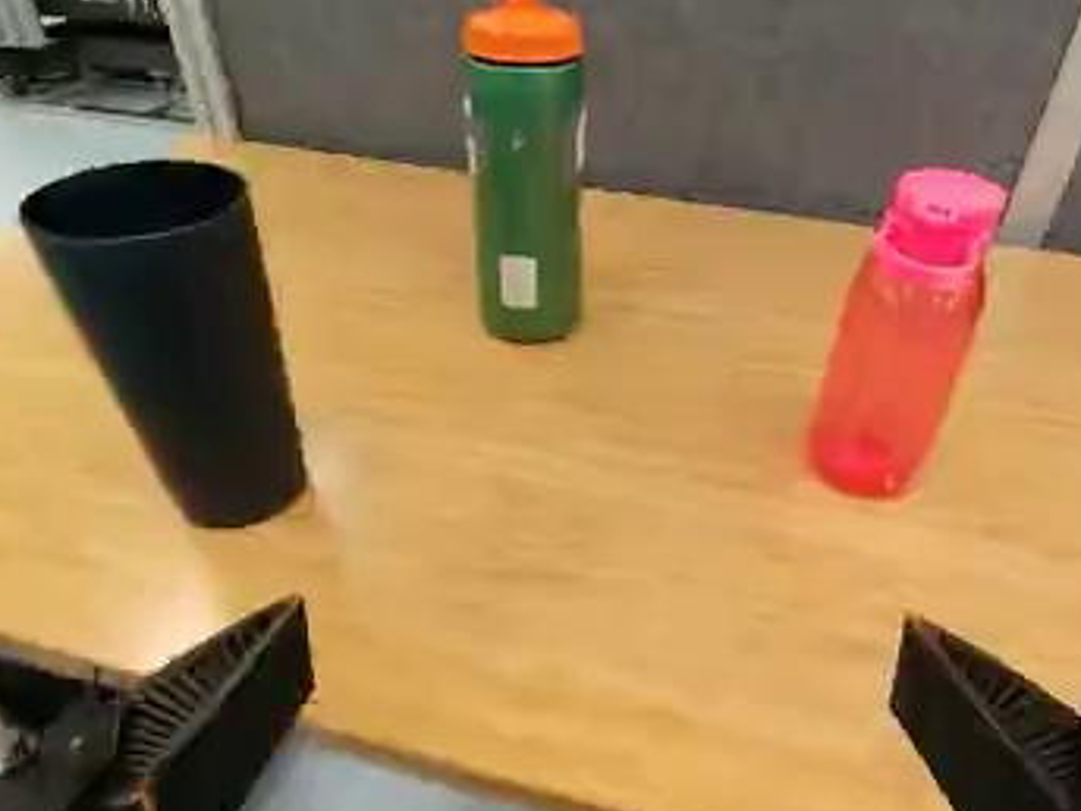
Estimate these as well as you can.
If this photo were printed on clear film and viewed from the front, would the tapered black cup be on the left or right of the orange cap near column 526, row 26?
a. left
b. right
a
If the ribless green bottle near column 526, row 209 is going to bump into the tapered black cup by moving sideways, it has to move which way in the picture, left or right?
a. left
b. right
a
If pixel rows were numbered from the bottom of the photo upward, which of the translucent pink bottle near column 894, row 369 or the orange cap near column 526, row 26 would sit on a higher-numbered row?
a. the translucent pink bottle
b. the orange cap
b
If detections are sorted by top-left-origin y in descending order, which comes first, the translucent pink bottle near column 894, row 369 or the orange cap near column 526, row 26?
a. the translucent pink bottle
b. the orange cap
a
In which direction, leftward or rightward from the camera, would a sideways sweep of the translucent pink bottle near column 894, row 369 bring it into contact with the orange cap near column 526, row 26?
a. leftward
b. rightward
a
Counting objects from the left edge of the photo, would the ribless green bottle near column 526, row 209 be counted before the translucent pink bottle near column 894, row 369?
a. no
b. yes
b
